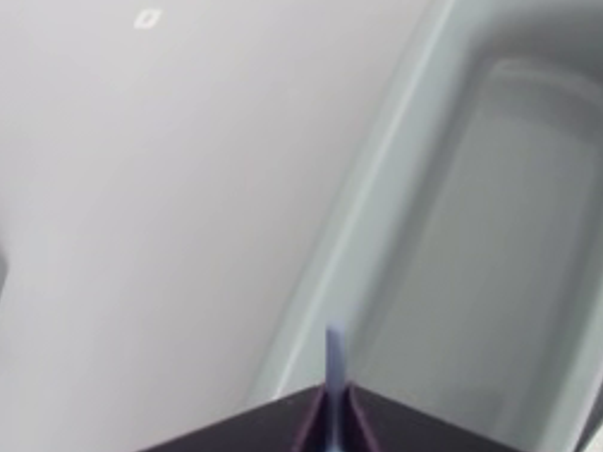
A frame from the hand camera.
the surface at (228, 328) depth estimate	225 mm.
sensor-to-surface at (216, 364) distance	221 mm.
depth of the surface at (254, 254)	233 mm.
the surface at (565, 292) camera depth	180 mm.
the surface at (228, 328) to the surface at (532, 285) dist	124 mm.
